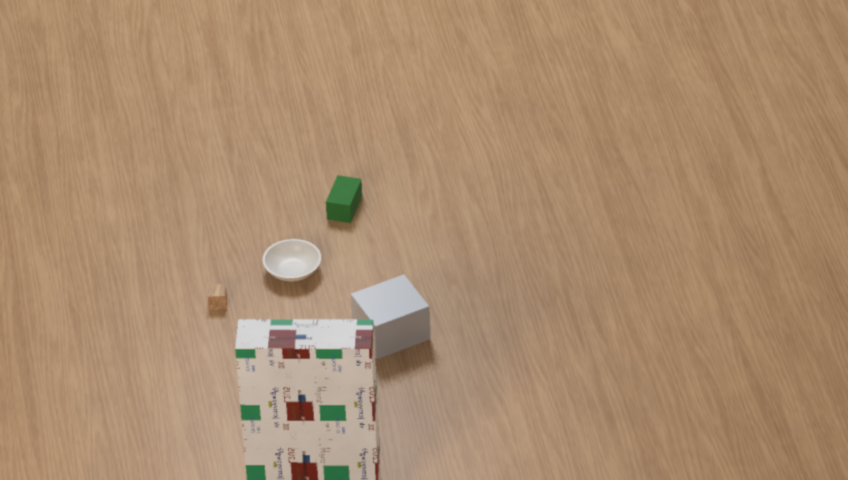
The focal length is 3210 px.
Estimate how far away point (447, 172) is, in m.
4.899
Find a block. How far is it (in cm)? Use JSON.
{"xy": [344, 199], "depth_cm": 480.3}
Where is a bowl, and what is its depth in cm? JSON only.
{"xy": [292, 259], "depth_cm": 475.2}
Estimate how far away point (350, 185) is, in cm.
482.7
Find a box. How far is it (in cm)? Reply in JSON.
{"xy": [393, 314], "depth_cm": 456.6}
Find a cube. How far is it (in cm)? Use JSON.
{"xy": [217, 296], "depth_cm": 466.4}
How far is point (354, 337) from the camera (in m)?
4.171
